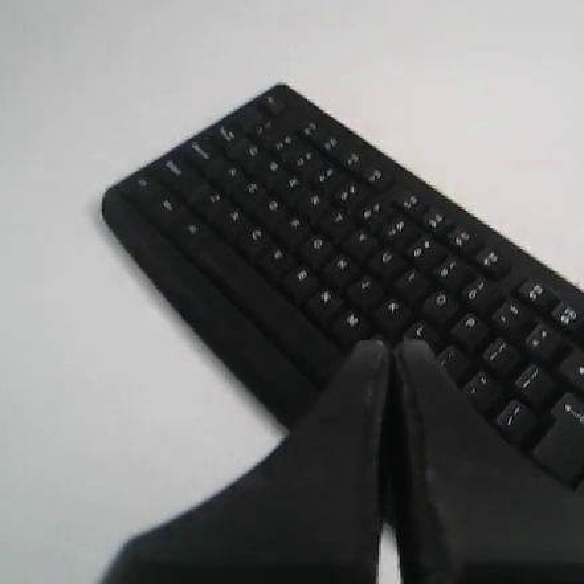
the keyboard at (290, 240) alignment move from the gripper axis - 1.9 inches to the left / 1.8 inches down
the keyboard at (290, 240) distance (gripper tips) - 9.2 inches
